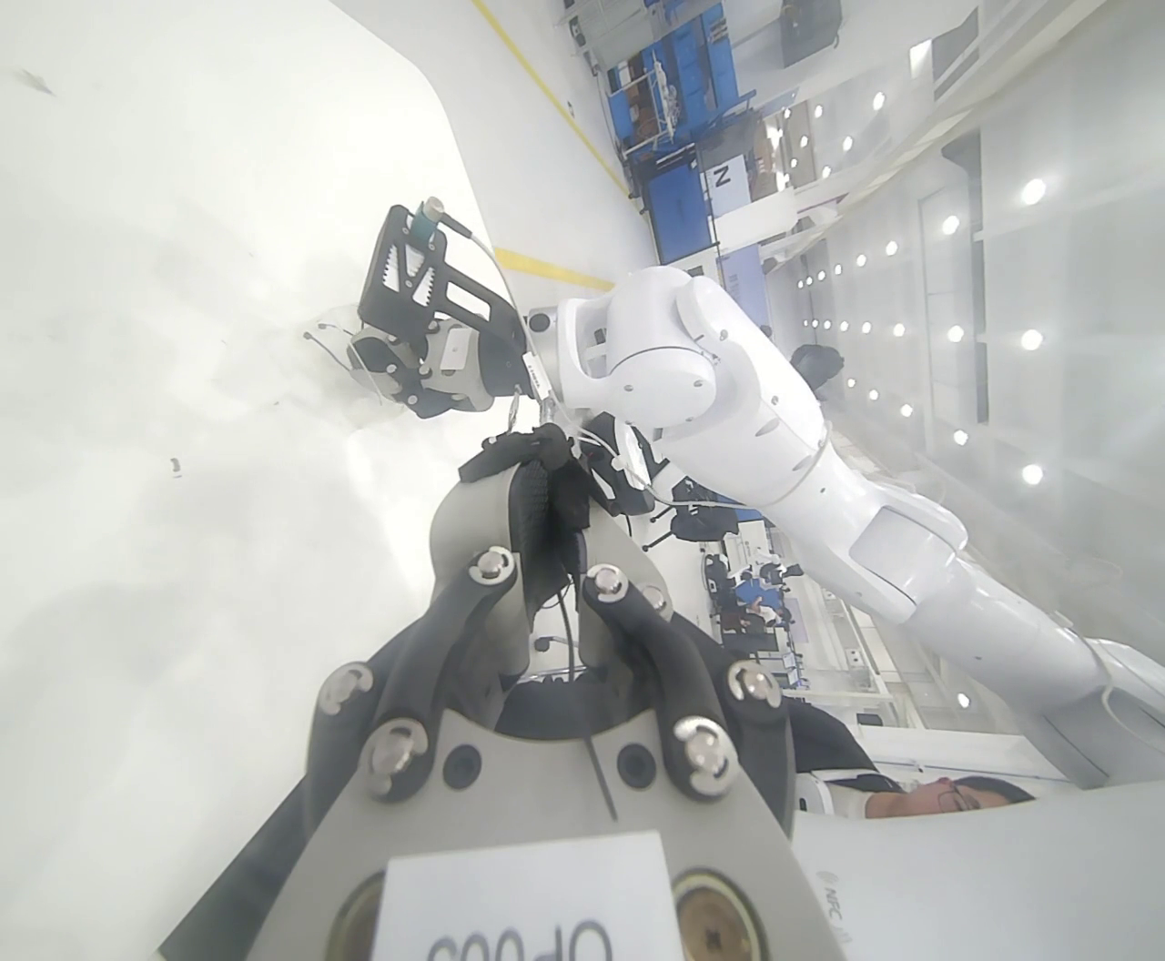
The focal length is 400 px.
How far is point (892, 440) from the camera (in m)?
5.658
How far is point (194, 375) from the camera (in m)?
0.256
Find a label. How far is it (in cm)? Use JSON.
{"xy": [528, 895], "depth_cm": 4.9}
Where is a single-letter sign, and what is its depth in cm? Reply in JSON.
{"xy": [722, 176], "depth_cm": 497.1}
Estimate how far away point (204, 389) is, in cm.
26.0
